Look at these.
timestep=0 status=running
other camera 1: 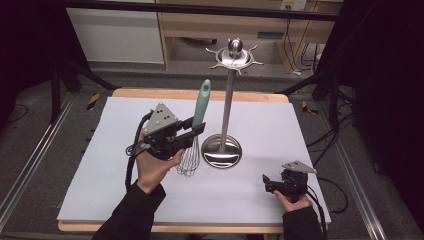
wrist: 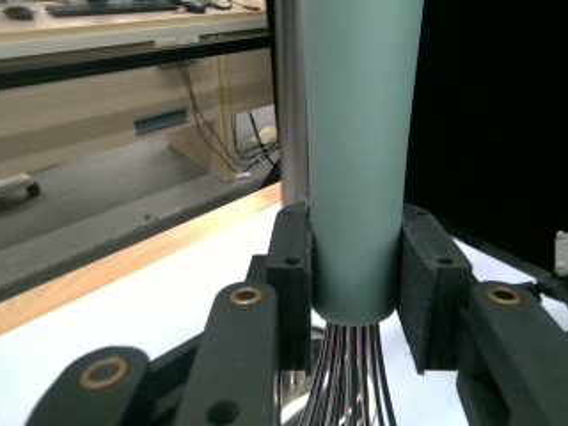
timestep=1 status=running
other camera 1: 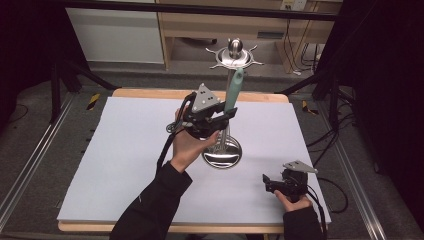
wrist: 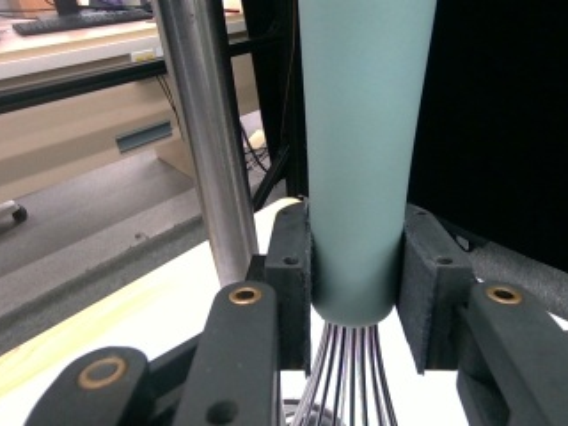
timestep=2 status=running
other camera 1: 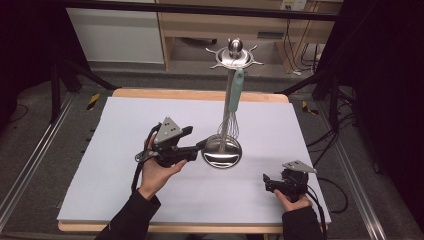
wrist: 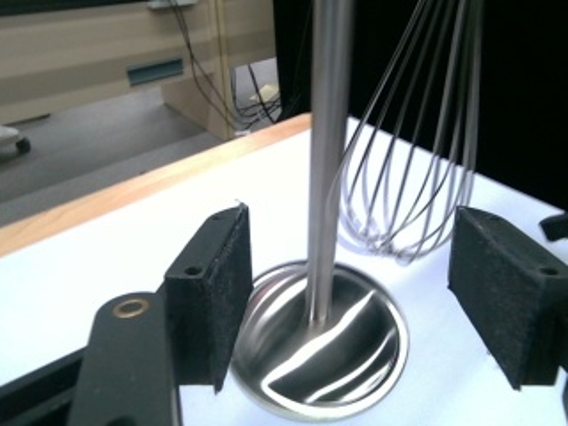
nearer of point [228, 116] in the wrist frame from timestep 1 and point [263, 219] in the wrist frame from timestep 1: point [228, 116] in the wrist frame from timestep 1
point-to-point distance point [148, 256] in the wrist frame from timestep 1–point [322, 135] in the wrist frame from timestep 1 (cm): 154.9
